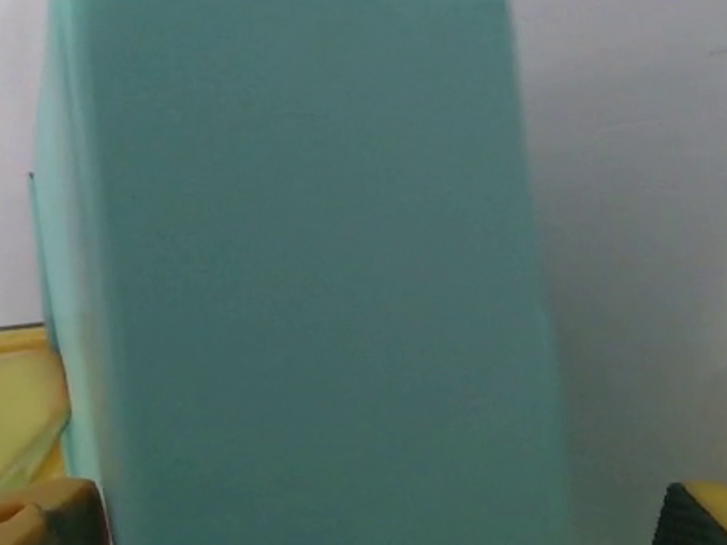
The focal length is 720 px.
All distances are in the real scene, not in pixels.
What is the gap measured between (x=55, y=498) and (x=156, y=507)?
0.085ft

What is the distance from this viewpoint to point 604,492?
114 mm

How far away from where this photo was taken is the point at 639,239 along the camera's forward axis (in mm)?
104

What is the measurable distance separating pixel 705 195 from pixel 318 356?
0.193ft

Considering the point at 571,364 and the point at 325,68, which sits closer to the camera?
the point at 325,68

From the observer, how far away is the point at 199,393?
69 mm

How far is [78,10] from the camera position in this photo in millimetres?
65

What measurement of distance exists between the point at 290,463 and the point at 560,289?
0.201 ft

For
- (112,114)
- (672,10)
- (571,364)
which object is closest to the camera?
(112,114)

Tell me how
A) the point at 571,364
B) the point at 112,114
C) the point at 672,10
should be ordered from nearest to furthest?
the point at 112,114 < the point at 672,10 < the point at 571,364

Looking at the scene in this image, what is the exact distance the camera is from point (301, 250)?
0.071 meters

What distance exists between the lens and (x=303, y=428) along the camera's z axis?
7.1cm

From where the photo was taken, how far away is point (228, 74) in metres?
0.068

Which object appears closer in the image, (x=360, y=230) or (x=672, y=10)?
(x=360, y=230)

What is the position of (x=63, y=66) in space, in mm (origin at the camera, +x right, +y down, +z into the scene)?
(-28, -19, 67)

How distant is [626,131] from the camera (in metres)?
0.103

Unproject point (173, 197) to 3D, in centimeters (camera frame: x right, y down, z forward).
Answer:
(-1.8, -0.7, 6.8)

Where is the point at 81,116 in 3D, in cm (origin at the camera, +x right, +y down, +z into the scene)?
(-2.6, -1.4, 6.6)

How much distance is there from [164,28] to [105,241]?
2.1cm

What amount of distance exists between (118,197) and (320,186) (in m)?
0.019

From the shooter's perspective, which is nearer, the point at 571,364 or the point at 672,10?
the point at 672,10

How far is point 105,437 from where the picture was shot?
0.230ft

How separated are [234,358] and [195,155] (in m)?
0.020
